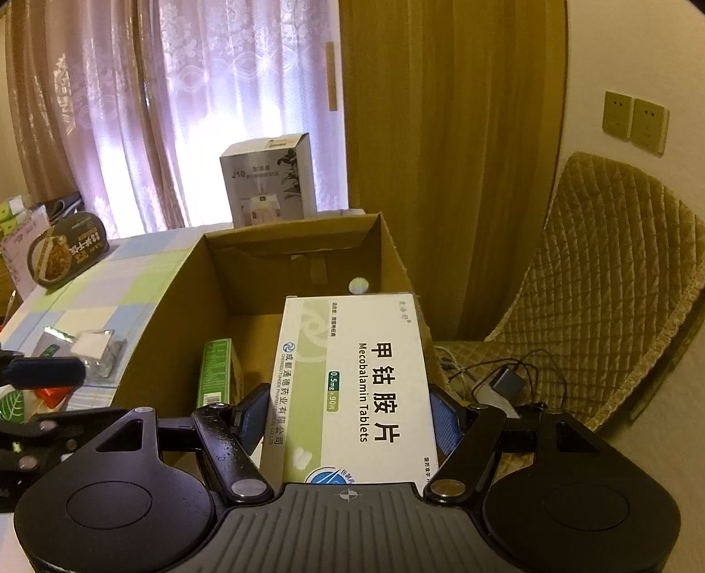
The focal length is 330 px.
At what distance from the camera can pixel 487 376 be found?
26.42 inches

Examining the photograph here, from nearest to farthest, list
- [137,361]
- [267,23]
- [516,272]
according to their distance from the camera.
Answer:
[137,361]
[516,272]
[267,23]

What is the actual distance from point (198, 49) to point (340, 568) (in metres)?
1.651

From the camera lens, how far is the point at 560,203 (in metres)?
0.596

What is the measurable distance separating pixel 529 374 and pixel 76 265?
1.021m

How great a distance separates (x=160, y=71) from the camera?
1.083 m

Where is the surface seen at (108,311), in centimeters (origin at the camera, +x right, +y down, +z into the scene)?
(-41.3, 3.6, 46.8)

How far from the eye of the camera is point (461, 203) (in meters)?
0.727

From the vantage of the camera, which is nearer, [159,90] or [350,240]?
[350,240]

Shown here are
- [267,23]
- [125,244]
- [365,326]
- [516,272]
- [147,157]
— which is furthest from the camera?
[147,157]

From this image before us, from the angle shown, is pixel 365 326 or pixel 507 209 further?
pixel 507 209

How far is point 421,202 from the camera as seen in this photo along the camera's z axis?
2.354 feet

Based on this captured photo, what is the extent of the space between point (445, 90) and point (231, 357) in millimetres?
614

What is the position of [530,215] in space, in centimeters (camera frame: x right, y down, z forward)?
(43.9, -18.2, 75.2)

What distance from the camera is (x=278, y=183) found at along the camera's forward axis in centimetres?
52.5

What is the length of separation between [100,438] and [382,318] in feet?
0.403

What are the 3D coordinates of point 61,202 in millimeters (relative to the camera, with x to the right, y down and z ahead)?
(-1360, -427, 1132)

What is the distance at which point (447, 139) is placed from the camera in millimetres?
640

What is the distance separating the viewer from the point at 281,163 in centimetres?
50.5

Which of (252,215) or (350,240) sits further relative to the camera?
(252,215)

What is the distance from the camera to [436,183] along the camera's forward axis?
0.696m

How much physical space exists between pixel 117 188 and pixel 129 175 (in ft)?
0.331

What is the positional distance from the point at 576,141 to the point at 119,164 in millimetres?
1763
